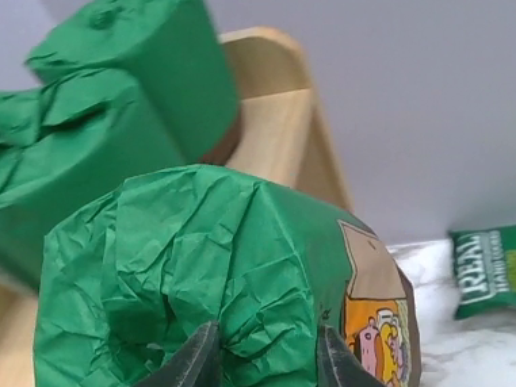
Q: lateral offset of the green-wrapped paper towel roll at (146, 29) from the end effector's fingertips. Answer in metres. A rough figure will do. Left: 0.08 metres
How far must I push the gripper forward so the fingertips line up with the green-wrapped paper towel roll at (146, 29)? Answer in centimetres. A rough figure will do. 23 centimetres
